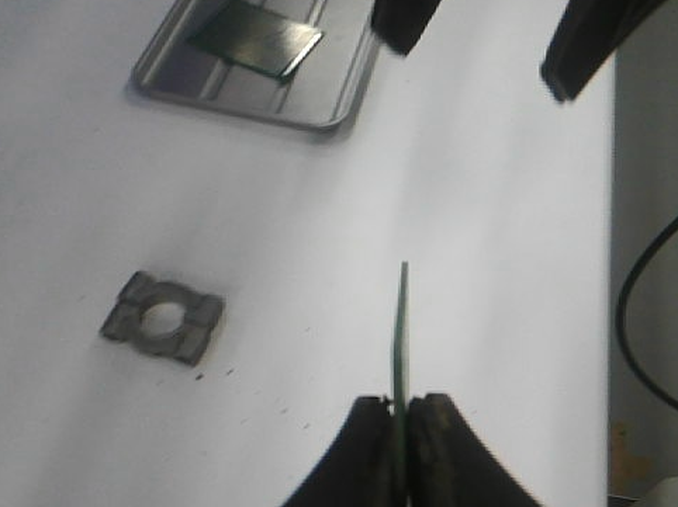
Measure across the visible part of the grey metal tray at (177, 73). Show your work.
True span ≈ 15.9 cm
Edges: (144, 54), (374, 54)
Span in pixels = 374 - 144 = 230 px
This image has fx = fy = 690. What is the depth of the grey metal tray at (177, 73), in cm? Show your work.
Depth = focal length · true span / span in pixels = 690 · 15.9 / 230 = 47.7 cm
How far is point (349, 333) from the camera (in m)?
0.379
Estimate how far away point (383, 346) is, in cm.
37.7
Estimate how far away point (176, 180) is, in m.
0.428
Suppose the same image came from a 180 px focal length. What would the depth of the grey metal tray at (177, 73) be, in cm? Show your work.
Depth = focal length · true span / span in pixels = 180 · 15.9 / 230 = 12.4 cm
